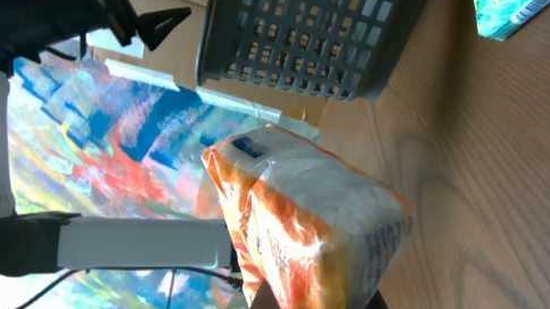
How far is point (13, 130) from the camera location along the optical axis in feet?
3.550

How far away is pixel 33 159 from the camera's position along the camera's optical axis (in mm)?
1128

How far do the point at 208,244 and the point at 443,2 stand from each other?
41.5 centimetres

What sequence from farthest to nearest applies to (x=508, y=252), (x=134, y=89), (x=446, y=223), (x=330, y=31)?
(x=134, y=89) → (x=330, y=31) → (x=446, y=223) → (x=508, y=252)

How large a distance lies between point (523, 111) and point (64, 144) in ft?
3.764

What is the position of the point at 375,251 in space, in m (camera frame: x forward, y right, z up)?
(0.067, 0.019, -0.018)

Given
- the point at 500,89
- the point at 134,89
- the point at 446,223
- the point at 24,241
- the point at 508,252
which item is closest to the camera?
the point at 508,252

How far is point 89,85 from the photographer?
1.015m

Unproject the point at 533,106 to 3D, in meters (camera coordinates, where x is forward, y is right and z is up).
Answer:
(0.250, 0.186, 0.035)

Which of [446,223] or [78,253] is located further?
[78,253]

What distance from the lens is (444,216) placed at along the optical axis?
32.1cm

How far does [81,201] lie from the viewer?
119.1 centimetres

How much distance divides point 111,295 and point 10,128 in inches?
28.42

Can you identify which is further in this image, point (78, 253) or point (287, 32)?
point (287, 32)

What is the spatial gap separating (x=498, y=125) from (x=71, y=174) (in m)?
1.167

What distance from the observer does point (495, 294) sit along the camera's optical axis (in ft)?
0.781

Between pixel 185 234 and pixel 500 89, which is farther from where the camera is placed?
pixel 185 234

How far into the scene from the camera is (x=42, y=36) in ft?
1.515

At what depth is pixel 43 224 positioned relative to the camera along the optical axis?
43.1cm

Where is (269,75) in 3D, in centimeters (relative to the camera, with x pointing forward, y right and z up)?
(55.5, -0.7, 11.8)

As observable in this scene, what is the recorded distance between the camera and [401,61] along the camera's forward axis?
0.527m

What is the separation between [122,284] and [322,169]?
5.049ft

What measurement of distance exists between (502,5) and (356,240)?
301 millimetres
